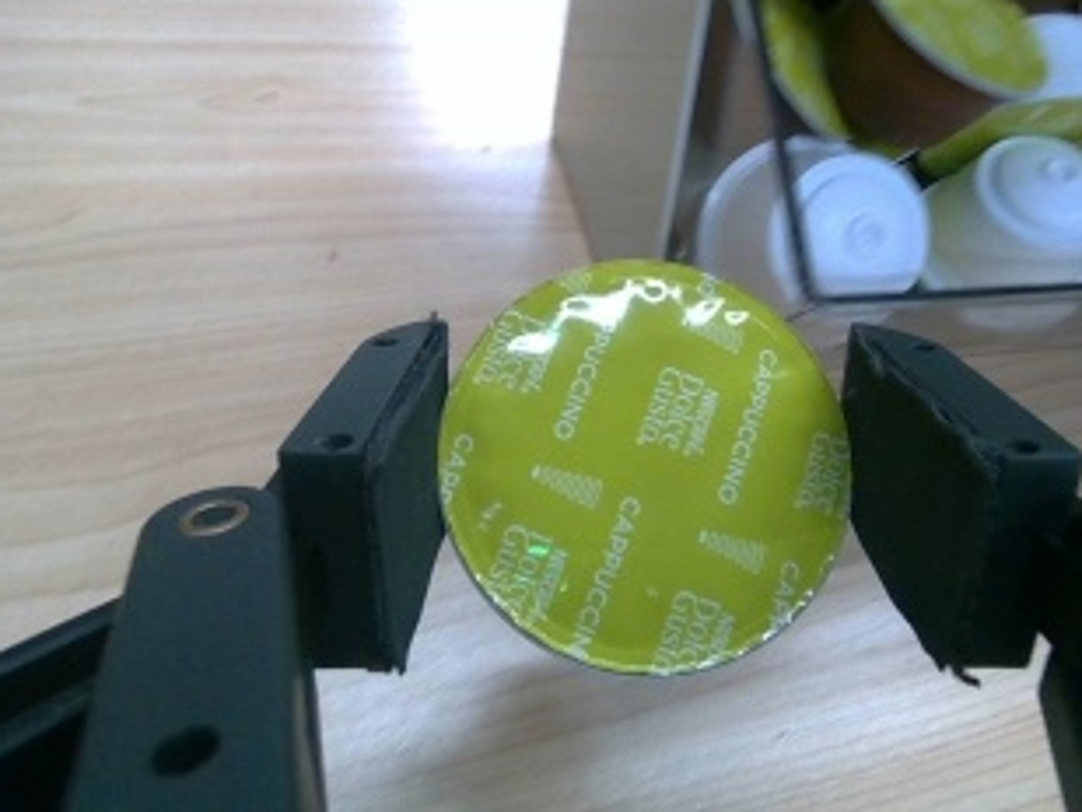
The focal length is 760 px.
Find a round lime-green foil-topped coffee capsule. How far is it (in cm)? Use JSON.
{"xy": [646, 453], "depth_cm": 8.6}
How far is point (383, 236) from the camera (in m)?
0.245
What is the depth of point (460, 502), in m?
0.083
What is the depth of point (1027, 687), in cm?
18.6
